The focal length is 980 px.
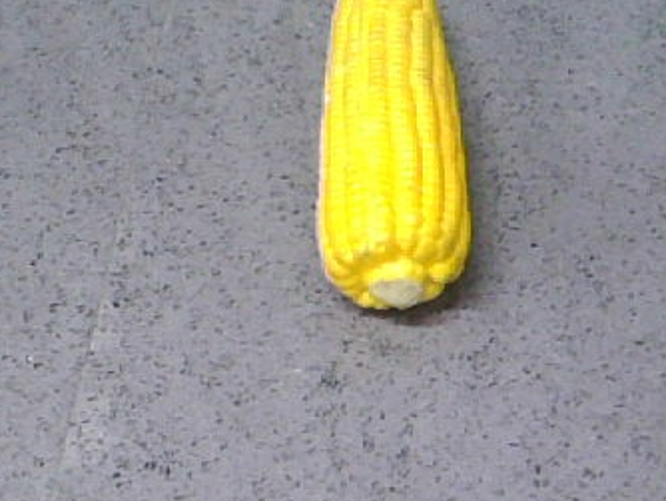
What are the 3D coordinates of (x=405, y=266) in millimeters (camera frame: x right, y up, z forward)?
(23, -5, 313)

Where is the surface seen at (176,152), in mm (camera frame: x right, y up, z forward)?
(-62, 39, 393)

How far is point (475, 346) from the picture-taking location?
1.081 feet

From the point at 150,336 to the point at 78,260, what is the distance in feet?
0.15

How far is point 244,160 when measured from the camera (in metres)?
0.39

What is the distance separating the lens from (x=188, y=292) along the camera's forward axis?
0.35m

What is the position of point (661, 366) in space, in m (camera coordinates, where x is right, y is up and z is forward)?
(0.108, -0.038, 0.322)

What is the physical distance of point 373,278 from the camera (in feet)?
1.03

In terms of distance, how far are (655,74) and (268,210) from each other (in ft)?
0.56

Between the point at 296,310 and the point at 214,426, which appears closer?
the point at 214,426

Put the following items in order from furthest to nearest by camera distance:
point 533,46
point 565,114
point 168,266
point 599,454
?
point 533,46
point 565,114
point 168,266
point 599,454

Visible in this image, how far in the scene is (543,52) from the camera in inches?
16.63

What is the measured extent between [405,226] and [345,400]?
6.0cm

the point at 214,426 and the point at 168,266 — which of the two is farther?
the point at 168,266

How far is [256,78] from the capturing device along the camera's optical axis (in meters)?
0.42

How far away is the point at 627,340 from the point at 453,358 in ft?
0.19

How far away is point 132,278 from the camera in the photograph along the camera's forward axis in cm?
35.4

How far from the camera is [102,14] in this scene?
0.45 m

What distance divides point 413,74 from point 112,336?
0.456 ft

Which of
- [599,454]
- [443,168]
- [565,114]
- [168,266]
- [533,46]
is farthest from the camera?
[533,46]

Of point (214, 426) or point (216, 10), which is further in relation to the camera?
point (216, 10)

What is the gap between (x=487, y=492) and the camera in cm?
29.5
